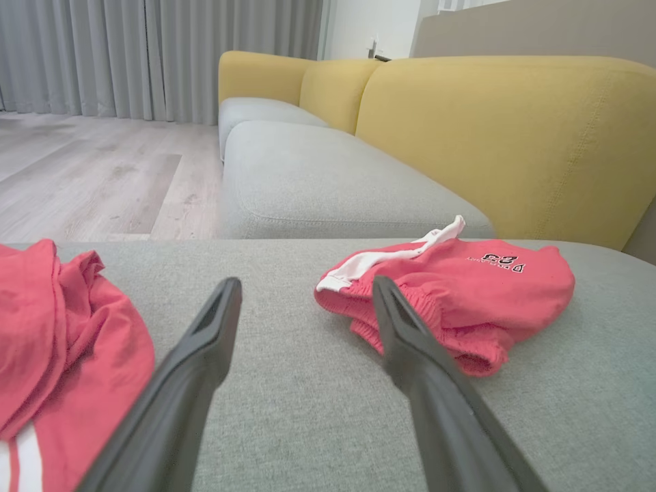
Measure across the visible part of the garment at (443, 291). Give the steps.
Physical size: about 16.3 cm
Edges: (344, 259), (547, 325)
Size in pixels = sqrt((547 - 344)^2 + (325 - 259)^2) = 213 px
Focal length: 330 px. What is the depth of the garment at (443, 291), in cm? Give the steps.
Distance from the camera = focal length * physical size / size in pixels = 330 * 16.3 / 213 = 25.3 cm
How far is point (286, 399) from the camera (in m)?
0.201
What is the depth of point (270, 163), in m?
0.791
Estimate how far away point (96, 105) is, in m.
2.999
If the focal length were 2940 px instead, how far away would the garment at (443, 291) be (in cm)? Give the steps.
Distance from the camera = focal length * physical size / size in pixels = 2940 * 16.3 / 213 = 225.0 cm
